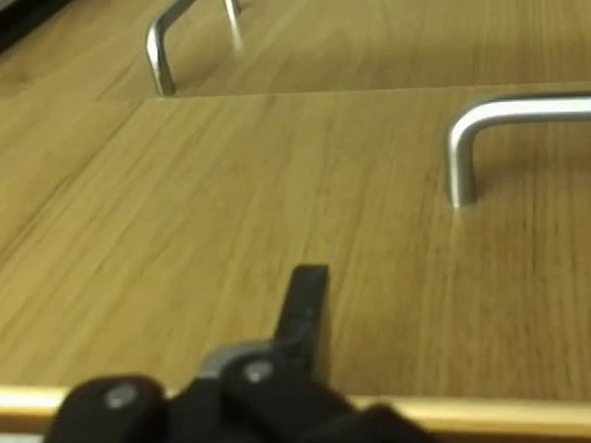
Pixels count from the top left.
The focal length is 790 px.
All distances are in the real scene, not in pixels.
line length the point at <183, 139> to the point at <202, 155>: 18 mm
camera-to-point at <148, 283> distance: 229 mm
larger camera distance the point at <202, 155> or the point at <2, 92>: the point at <2, 92>
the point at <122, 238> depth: 252 mm
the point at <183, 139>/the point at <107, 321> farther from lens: the point at <183, 139>
